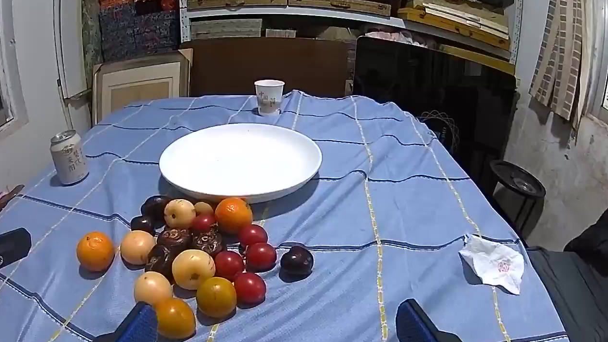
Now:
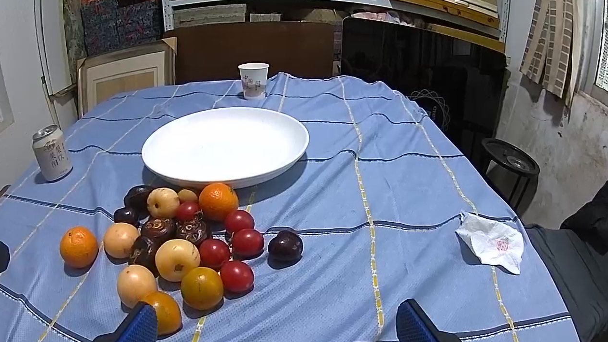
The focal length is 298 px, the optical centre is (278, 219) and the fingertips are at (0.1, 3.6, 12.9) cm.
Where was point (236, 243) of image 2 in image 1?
[250, 256]
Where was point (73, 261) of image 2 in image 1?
[89, 264]
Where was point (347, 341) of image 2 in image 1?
out of view
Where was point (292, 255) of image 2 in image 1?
[303, 270]
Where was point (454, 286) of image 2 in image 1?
[456, 304]
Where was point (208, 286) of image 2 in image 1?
[223, 295]
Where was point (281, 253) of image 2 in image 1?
[293, 267]
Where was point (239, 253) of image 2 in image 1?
[253, 265]
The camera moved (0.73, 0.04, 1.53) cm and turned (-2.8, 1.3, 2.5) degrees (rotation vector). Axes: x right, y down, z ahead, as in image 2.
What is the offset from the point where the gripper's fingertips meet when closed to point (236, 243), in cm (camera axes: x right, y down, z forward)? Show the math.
Same point in image 1: (250, 256)
Lens distortion: small
With the camera's turn undone = (250, 256) rotated by (2.8, -1.3, -2.5) degrees = (245, 243)
Parallax in x = 245 - 236 = 9 px, too small to triangulate
Depth ~ 29.1 cm
Right of the camera = (x - centre x) * depth / focal length = (236 - 278) * 29.1 / 298 = -4.1 cm
Down from the camera = (y - centre y) * depth / focal length = (243 - 219) * 29.1 / 298 = 2.3 cm
From the fingertips = (right, down, depth) - fingertips = (-4.1, 2.3, 29.1) - (0.1, 3.6, 12.9) = (-4.2, -1.3, 16.2) cm
Between the fingers? no
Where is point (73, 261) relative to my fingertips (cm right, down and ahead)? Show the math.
Same point in image 1: (89, 264)
Lens distortion: too large to triangulate
Depth ~ 26.3 cm
Right of the camera ~ -22.1 cm
Down from the camera ~ 4.4 cm
From the fingertips = (right, down, depth) - fingertips = (-22.1, 4.4, 26.3) - (0.1, 3.6, 12.9) = (-22.2, 0.8, 13.4) cm
Between the fingers? no
